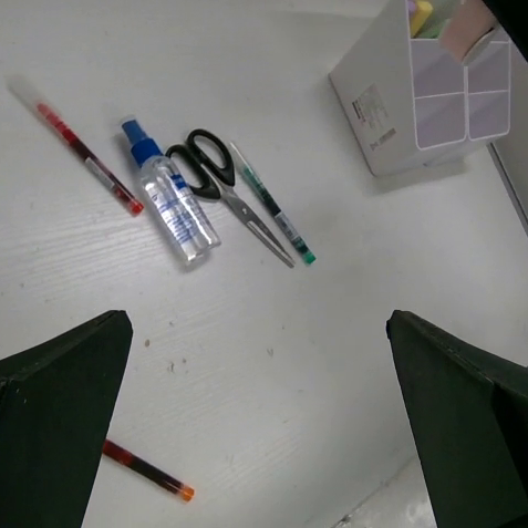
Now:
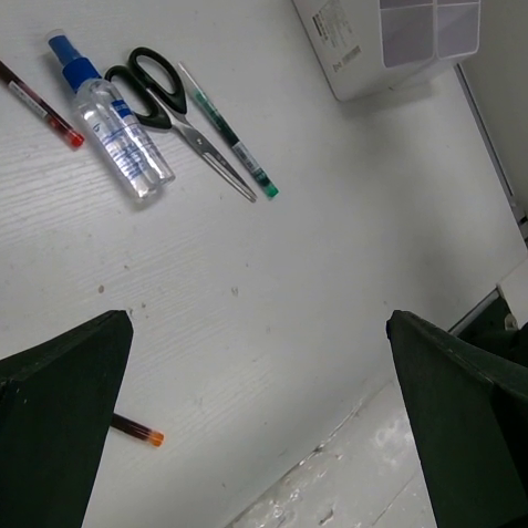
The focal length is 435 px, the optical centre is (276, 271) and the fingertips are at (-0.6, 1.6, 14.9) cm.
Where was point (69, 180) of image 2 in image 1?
[127, 243]
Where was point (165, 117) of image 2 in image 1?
[215, 189]
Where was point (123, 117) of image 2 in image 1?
[179, 189]
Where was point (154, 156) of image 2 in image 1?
[203, 224]
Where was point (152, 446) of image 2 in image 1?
[182, 500]
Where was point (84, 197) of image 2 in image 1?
[139, 258]
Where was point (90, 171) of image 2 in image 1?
[146, 235]
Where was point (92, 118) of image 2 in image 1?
[152, 189]
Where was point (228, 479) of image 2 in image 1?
out of view
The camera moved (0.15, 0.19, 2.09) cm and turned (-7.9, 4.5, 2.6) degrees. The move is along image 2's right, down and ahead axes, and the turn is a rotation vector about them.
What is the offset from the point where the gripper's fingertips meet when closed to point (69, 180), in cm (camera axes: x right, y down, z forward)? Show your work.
Match in image 1: (127, 243)
Lens distortion: small, but the shift is too small to rely on once the turn is undone
Depth ≈ 31.4 cm
Right of the camera ≈ -15.1 cm
Down from the camera ≈ -6.6 cm
Offset = (right, down, depth) - fingertips = (-15.1, -6.6, 31.4) - (-0.6, 1.6, 14.9) = (-14.5, -8.2, 16.5) cm
Would closing now pinch that exact spot? no
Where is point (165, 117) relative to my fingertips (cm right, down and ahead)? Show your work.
Match in image 1: (215, 189)
Lens distortion: small, but the shift is too small to rely on once the turn is undone
Depth ≈ 35.6 cm
Right of the camera ≈ -9.2 cm
Down from the camera ≈ -12.7 cm
Offset = (right, down, depth) - fingertips = (-9.2, -12.7, 35.6) - (-0.6, 1.6, 14.9) = (-8.6, -14.3, 20.7) cm
Would closing now pinch that exact spot? no
